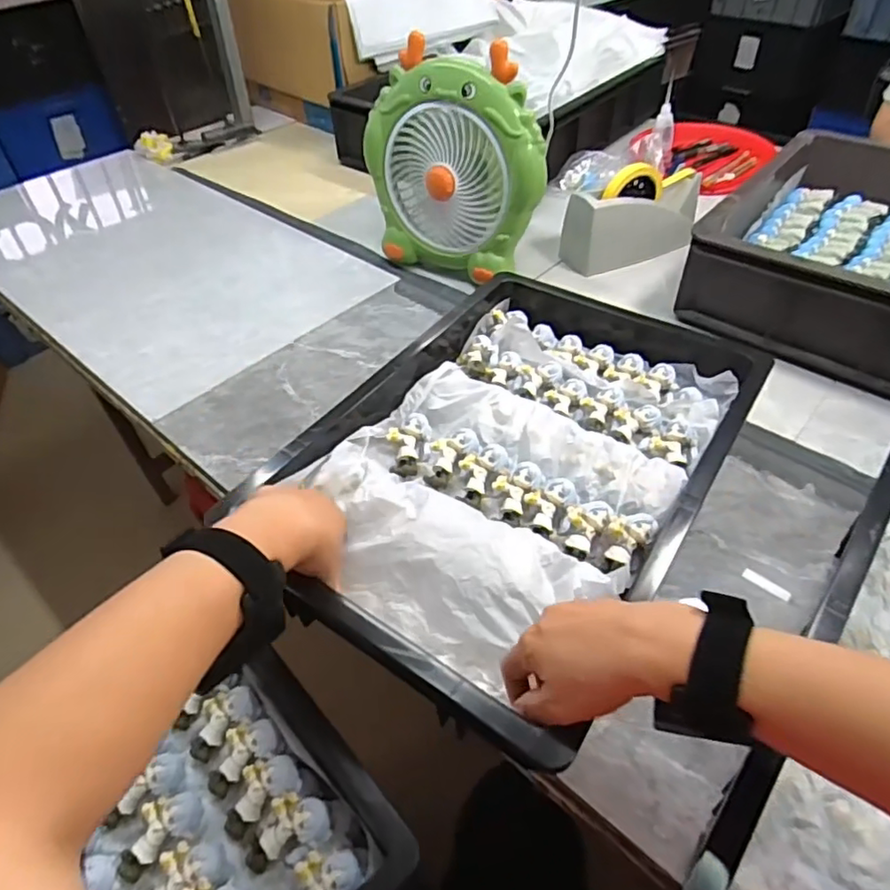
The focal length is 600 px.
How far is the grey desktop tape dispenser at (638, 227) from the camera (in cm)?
81.5
